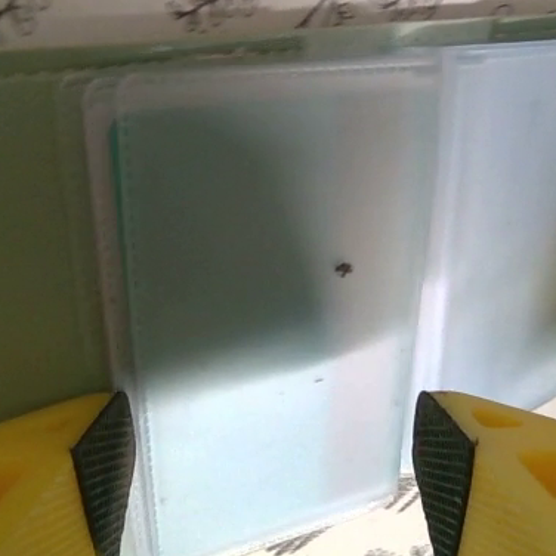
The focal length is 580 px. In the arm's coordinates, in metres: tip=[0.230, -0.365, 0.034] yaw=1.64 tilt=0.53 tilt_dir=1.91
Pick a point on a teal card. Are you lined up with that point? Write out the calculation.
Teal card: pixel (274, 355)
Spot straight below the gripper: (243, 382)
Error right in the image ≈ 0.006 m
Error up in the image ≈ 0.004 m
Image right, in the arm's axes = (cos(yaw), sin(yaw)) = (cos(1.64), sin(1.64)) = (-0.069, 0.998)
Image up, in the arm's axes = (-sin(yaw), cos(yaw)) = (-0.998, -0.069)
Move = error right × image right + error up × image up = 0.006 × (-0.069, 0.998) + 0.004 × (-0.998, -0.069) = (-0.004, 0.006) m
New position = tip + move = (0.230, -0.365) + (-0.004, 0.006) = (0.226, -0.359) m
Length of the move = √((-0.004)² + 0.006²) = 0.007 m
Lined up (within 0.02 m)? 0.007 < 0.02, so yes
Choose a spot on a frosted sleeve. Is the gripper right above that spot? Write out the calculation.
Frosted sleeve: pixel (525, 192)
Spot straight below the gripper: (243, 382)
Error right in the image ≈ 0.068 m
Error up in the image ≈ 0.025 m
Image right, in the arm's axes = (cos(yaw), sin(yaw)) = (cos(1.64), sin(1.64)) = (-0.069, 0.998)
Image up, in the arm's axes = (-sin(yaw), cos(yaw)) = (-0.998, -0.069)
Move = error right × image right + error up × image up = 0.068 × (-0.069, 0.998) + 0.025 × (-0.998, -0.069) = (-0.030, 0.066) m
New position = tip + move = (0.230, -0.365) + (-0.030, 0.066) = (0.200, -0.299) m
Length of the move = √((-0.030)² + 0.066²) = 0.072 m
Lined up (within 0.02 m)? 0.072 ≥ 0.02, so no
